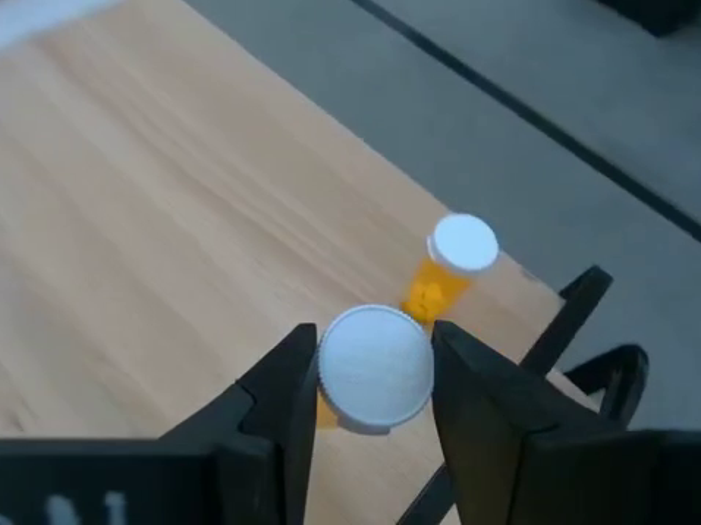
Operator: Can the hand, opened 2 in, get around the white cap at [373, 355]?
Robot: Yes.
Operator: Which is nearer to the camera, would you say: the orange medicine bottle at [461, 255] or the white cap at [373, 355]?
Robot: The white cap.
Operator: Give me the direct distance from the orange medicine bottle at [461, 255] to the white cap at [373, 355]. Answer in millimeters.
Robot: 106 mm.
